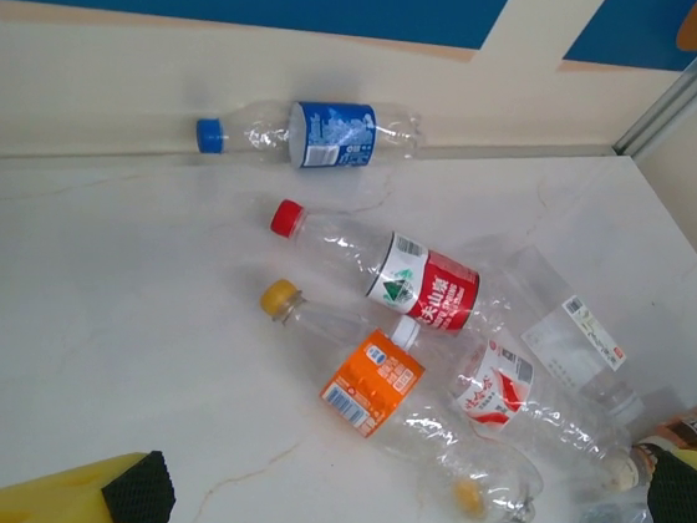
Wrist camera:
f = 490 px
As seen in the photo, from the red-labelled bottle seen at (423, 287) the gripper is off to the left.
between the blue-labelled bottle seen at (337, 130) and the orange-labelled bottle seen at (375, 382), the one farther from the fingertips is the blue-labelled bottle.
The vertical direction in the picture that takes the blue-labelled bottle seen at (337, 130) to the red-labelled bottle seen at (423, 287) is down.
